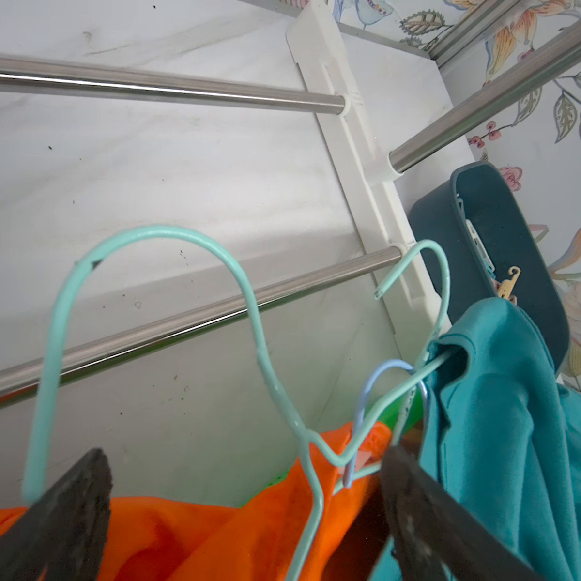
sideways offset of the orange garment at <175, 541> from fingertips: left: 0.021 metres
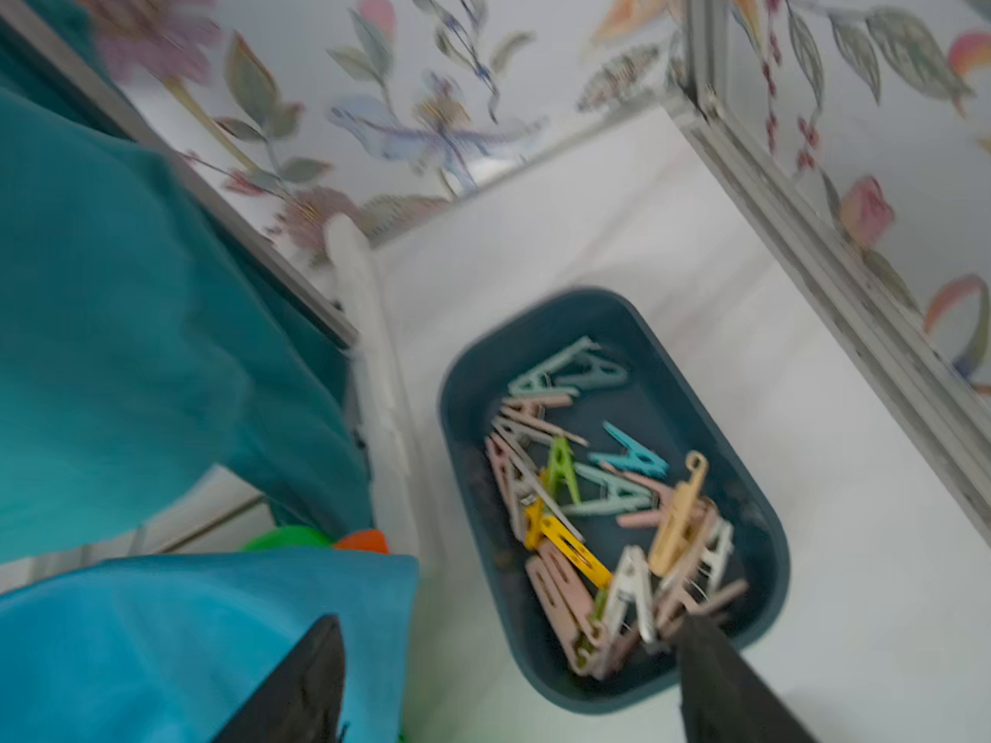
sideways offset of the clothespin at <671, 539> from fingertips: right: 0.102 metres
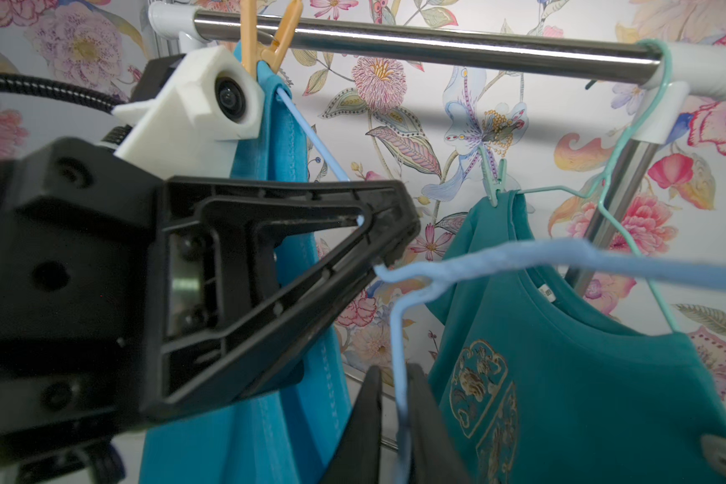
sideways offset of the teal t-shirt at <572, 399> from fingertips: right: 0.131 metres
